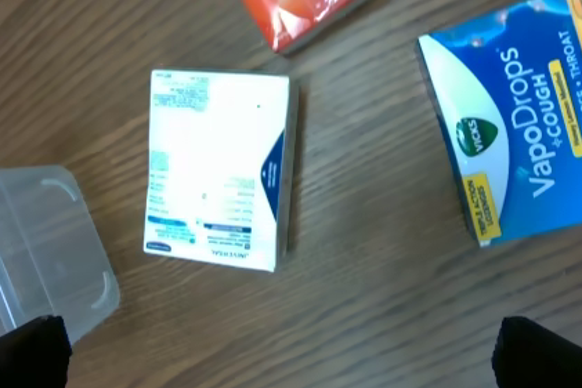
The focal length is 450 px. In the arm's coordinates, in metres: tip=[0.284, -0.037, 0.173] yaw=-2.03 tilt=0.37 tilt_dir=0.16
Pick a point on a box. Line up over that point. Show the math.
Box: pixel (532, 111)
Where the gripper would land: (343, 198)
Gap right in the picture: about 0.092 m
Gap up in the picture: about 0.051 m
Picture right, in the arm's axes = (cos(yaw), sin(yaw)) = (cos(-2.03), sin(-2.03)) = (-0.443, -0.896)
Picture up, in the arm's axes = (-sin(yaw), cos(yaw)) = (0.896, -0.443)
Move = gap right * picture right + gap up * picture up = 0.092 * (-0.443, -0.896) + 0.051 * (0.896, -0.443) = (0.005, -0.105) m
Target = tip + move = (0.284, -0.037) + (0.005, -0.105) = (0.289, -0.142) m
Length of the move = sqrt(0.005^2 + (-0.105)^2) = 0.105 m
Lined up before moving (within 0.02 m)? 0.105 >= 0.02, so no
